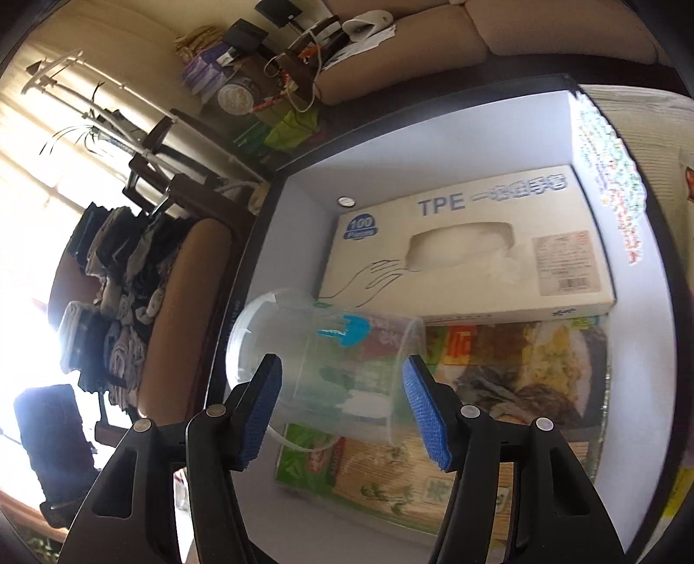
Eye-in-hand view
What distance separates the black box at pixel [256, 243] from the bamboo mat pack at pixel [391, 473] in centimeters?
23

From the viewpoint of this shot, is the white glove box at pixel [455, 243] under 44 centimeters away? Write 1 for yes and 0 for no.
1

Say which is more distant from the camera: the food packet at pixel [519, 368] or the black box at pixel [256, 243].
black box

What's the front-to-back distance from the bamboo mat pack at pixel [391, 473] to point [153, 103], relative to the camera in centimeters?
50

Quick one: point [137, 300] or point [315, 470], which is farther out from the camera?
point [137, 300]

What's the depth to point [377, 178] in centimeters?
24

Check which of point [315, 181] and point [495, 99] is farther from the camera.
point [315, 181]

